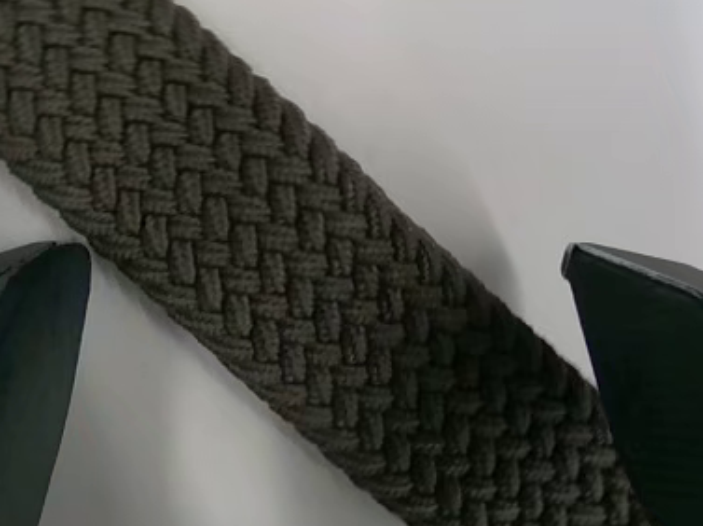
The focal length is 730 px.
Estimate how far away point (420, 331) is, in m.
0.097
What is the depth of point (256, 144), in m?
0.096
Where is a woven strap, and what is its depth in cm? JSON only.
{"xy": [8, 15], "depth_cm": 9.2}
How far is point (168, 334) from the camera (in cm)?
10.0
